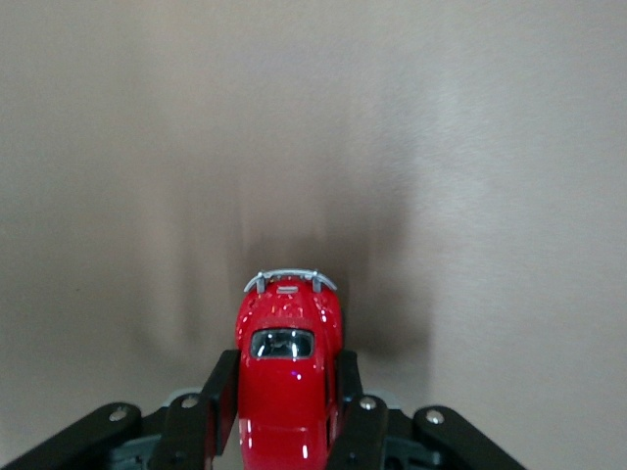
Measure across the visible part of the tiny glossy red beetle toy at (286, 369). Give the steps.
Physical size ≈ 3.6 cm
Opposite edges: (239, 369), (336, 369)
Size in pixels = 336 - 239 = 97 px
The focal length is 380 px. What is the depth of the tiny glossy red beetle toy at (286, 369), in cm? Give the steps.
Depth = focal length × physical size / size in pixels = 380 × 3.6 / 97 = 14.1 cm
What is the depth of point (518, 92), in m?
0.146
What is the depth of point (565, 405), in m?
0.158
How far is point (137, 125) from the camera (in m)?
0.165
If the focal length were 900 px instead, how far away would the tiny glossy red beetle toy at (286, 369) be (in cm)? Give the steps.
Depth = focal length × physical size / size in pixels = 900 × 3.6 / 97 = 33.4 cm
